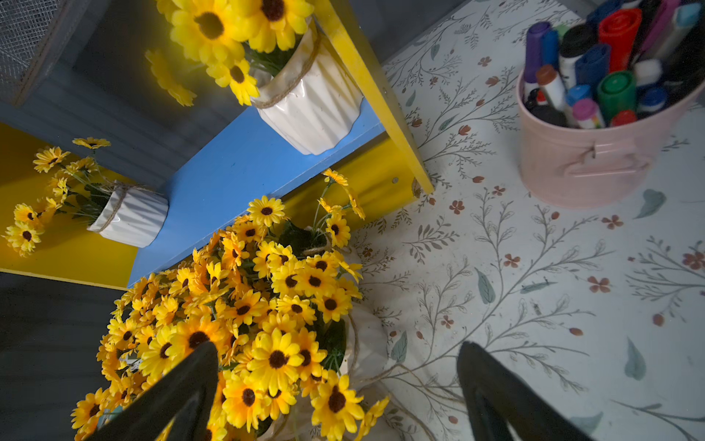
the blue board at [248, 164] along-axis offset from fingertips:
269 millimetres
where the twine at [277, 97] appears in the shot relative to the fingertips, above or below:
above
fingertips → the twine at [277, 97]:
186 millimetres
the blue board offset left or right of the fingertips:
131 millimetres to the left
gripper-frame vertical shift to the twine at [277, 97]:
79 millimetres up
